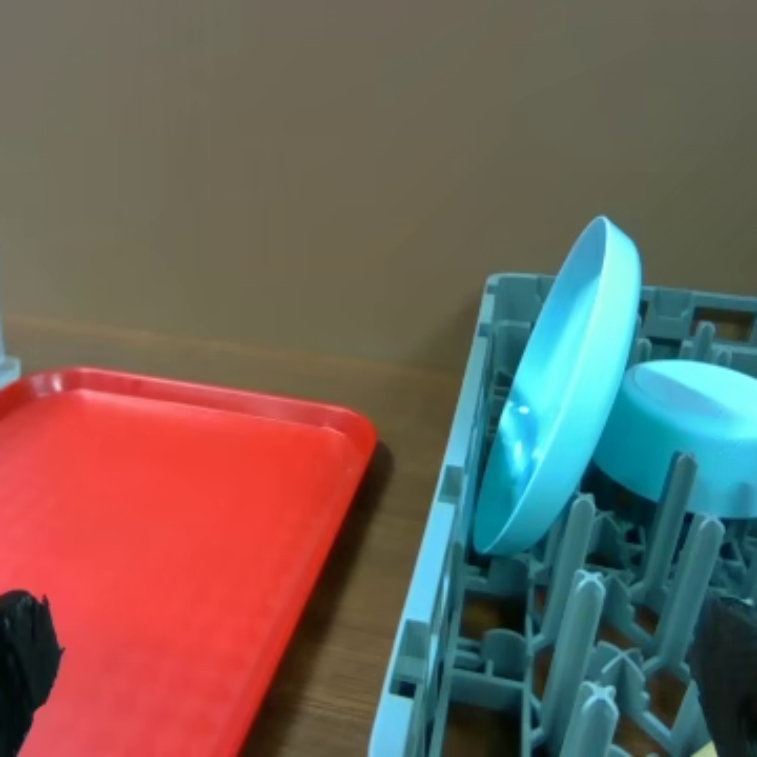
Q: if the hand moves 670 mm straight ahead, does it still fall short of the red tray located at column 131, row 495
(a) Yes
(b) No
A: b
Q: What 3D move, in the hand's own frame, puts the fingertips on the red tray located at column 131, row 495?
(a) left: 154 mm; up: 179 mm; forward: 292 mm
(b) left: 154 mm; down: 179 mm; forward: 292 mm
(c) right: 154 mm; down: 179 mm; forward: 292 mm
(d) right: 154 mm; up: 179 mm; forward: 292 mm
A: b
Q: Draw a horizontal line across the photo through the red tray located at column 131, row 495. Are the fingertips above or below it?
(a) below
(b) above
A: a
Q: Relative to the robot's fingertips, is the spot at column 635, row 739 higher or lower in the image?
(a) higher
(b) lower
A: b
